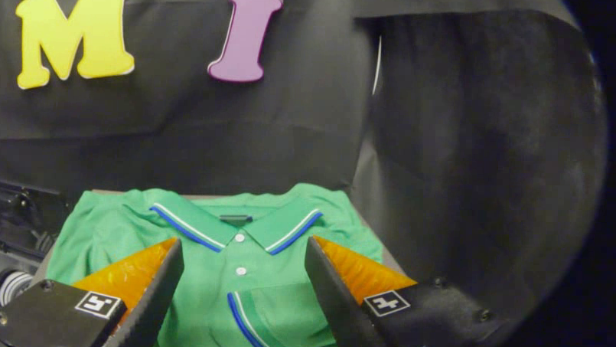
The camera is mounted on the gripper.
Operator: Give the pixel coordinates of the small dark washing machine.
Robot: No small dark washing machine in view, so I can't say.
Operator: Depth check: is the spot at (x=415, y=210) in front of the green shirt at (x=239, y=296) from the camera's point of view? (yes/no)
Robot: No.
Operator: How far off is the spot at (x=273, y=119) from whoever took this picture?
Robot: Looks like 62.6 cm.
